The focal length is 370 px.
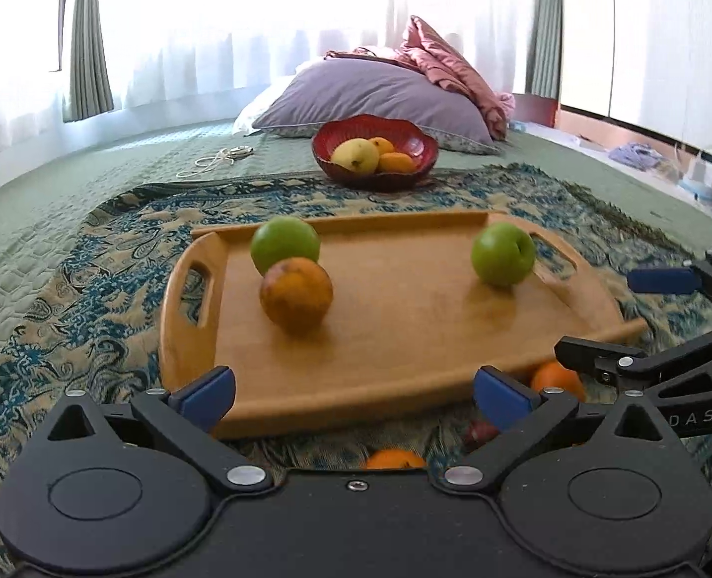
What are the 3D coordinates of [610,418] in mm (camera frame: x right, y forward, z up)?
(61, 69, -32)

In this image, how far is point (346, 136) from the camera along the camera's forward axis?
0.651 m

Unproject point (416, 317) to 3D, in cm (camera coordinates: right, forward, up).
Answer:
(4.6, 28.3, -2.2)

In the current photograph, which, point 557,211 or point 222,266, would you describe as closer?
point 222,266

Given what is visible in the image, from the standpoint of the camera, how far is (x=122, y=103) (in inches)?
51.77

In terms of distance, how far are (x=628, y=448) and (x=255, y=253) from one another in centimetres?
28.0

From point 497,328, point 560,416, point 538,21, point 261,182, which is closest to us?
point 560,416

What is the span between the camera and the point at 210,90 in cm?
139.1

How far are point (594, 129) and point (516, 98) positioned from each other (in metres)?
0.493

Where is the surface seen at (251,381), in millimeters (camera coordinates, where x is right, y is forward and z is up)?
(-67, 226, -59)

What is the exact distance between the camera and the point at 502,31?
1.395 metres

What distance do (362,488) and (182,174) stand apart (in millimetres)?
772

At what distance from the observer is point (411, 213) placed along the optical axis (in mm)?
417

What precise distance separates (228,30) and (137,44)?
433 millimetres

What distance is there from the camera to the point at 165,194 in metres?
0.551

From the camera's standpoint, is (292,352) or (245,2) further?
(245,2)

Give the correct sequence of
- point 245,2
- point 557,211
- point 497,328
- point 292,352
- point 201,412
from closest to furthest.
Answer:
point 201,412, point 292,352, point 497,328, point 557,211, point 245,2

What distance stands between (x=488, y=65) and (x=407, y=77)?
86.7 centimetres

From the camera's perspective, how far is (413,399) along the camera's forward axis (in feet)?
0.658

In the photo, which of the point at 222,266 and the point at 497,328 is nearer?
the point at 497,328

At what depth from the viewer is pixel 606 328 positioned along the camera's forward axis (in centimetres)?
25.7

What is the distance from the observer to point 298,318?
0.246m

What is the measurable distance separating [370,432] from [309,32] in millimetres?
1652
